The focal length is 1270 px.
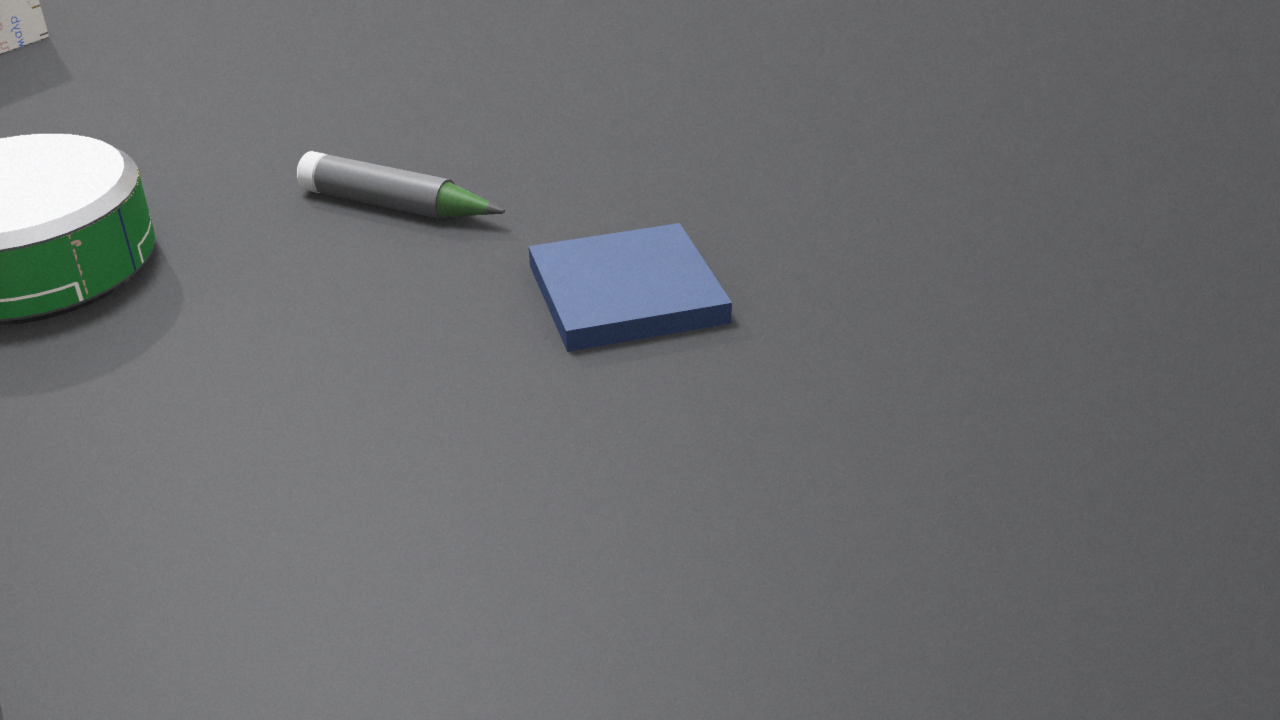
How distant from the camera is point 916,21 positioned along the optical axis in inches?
25.95

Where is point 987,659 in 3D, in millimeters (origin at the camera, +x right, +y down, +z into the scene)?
(84, 73, 309)

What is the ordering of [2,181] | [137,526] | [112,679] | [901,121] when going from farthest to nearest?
1. [901,121]
2. [2,181]
3. [137,526]
4. [112,679]

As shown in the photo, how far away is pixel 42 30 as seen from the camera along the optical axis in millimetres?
647

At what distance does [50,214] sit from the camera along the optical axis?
0.424m

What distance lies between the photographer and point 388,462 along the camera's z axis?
0.372 m

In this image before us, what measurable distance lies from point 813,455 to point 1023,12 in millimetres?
394

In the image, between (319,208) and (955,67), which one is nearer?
(319,208)

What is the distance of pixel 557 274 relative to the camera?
0.441 metres

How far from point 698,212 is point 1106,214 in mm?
157

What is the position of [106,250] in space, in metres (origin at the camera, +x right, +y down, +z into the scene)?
(-0.184, -0.038, 0.437)

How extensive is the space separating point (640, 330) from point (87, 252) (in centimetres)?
19.0

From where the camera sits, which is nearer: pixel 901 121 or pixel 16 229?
pixel 16 229

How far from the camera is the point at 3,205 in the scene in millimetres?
430

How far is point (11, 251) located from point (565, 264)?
7.16 inches

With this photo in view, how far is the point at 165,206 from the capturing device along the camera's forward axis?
0.502m

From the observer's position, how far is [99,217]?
0.430 m
